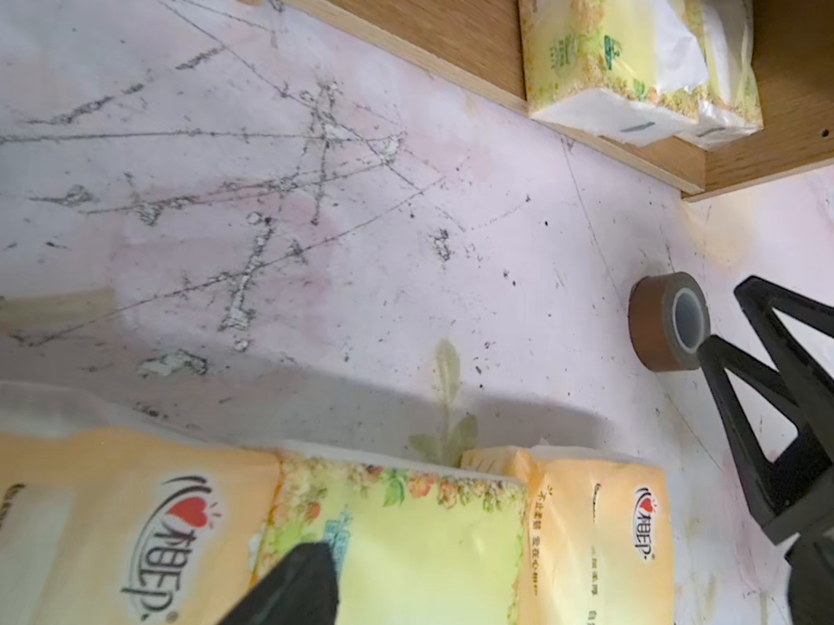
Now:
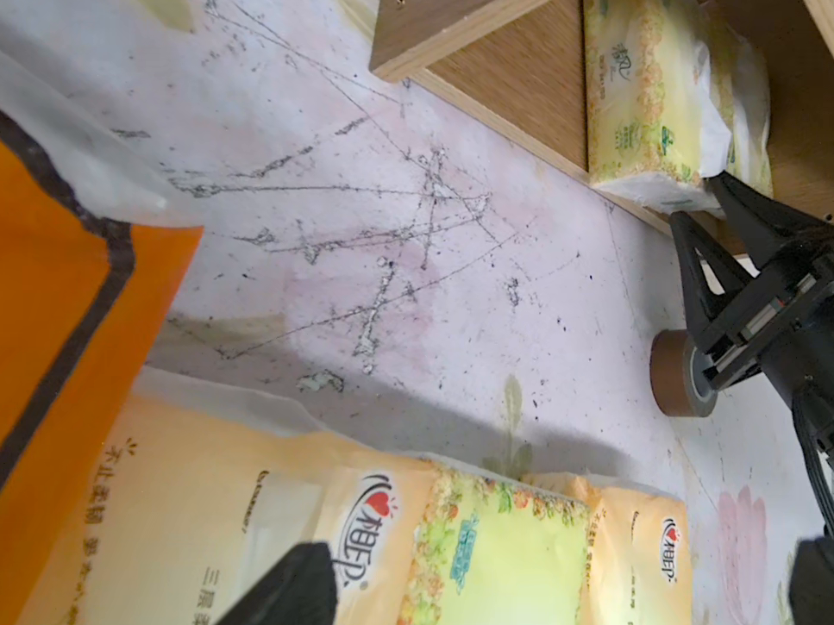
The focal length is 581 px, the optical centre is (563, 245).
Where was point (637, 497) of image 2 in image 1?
[600, 467]
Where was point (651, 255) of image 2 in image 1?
[625, 195]
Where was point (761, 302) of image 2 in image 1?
moved
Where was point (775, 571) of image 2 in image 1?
hidden
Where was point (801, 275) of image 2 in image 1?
moved
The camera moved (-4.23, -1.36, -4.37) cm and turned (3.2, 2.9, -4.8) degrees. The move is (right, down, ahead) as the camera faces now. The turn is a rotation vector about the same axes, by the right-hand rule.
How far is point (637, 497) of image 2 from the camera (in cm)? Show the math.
Same point in image 1: (600, 467)
Lens distortion: small, but non-square pixels can throw off triangulation
Estimated depth ≈ 29.0 cm
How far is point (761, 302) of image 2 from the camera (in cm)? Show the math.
Same point in image 1: it moved, so can't triangulate
Estimated depth ≈ 29.9 cm
